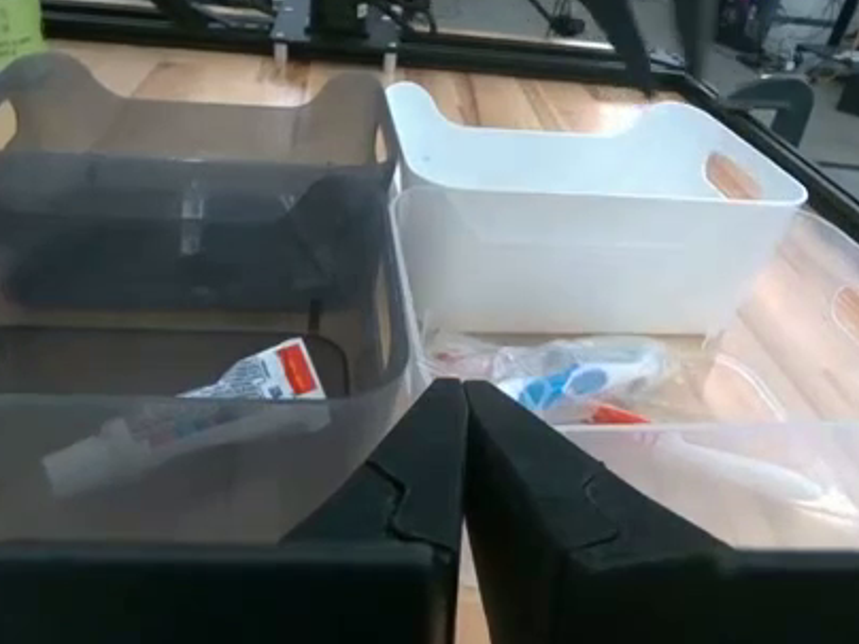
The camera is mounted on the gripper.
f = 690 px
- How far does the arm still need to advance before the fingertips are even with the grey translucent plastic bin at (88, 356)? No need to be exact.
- 176 mm
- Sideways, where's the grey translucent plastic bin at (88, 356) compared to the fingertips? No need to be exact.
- Left by 151 mm
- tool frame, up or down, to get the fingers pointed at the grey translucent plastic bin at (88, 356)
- Down
